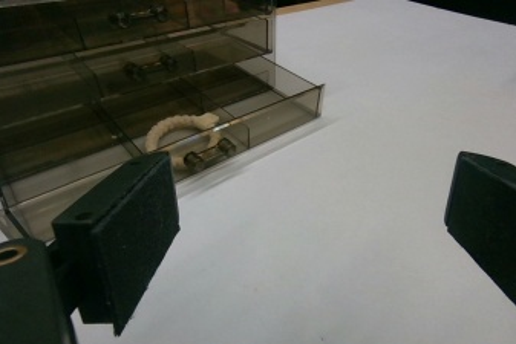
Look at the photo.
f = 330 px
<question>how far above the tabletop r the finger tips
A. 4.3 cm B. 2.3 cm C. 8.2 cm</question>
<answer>C</answer>
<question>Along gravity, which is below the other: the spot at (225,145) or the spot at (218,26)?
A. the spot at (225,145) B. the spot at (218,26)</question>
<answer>A</answer>
